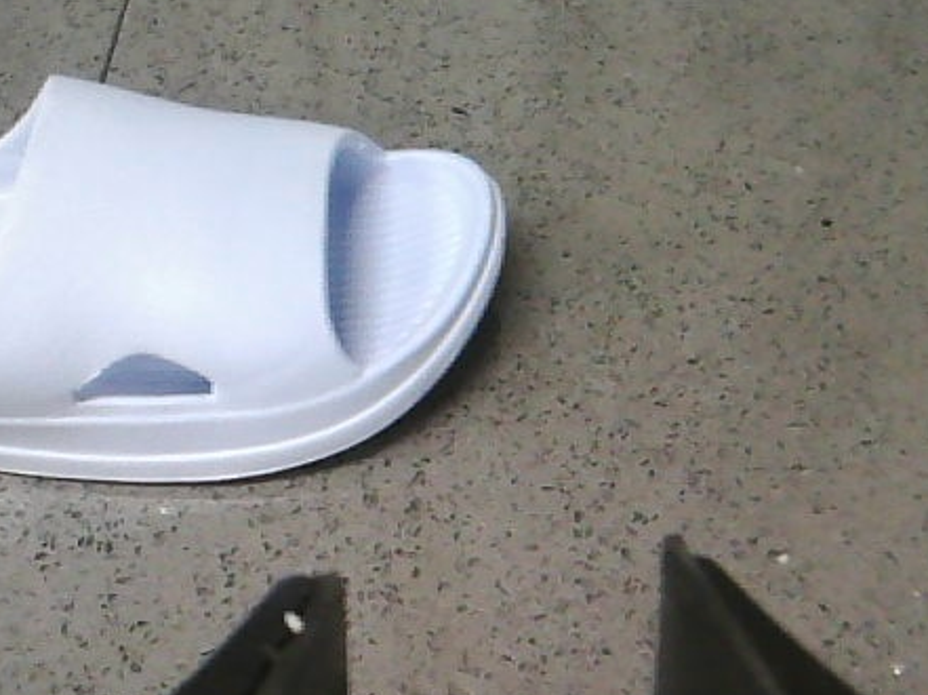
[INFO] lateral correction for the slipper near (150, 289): left by 8 cm
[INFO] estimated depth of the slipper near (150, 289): 25 cm
